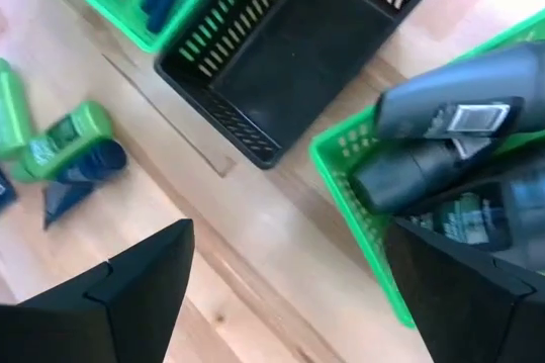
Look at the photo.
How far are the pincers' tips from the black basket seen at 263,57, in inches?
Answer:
7.4
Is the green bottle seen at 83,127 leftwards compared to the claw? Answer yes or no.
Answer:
Yes.
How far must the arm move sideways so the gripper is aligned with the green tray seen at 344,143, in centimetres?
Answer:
right by 3.7
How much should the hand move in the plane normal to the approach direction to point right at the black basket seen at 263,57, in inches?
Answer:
left by 0.5 / up by 2.2
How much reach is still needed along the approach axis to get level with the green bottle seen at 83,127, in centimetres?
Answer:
17.2
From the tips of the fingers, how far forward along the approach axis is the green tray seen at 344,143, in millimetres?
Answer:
97
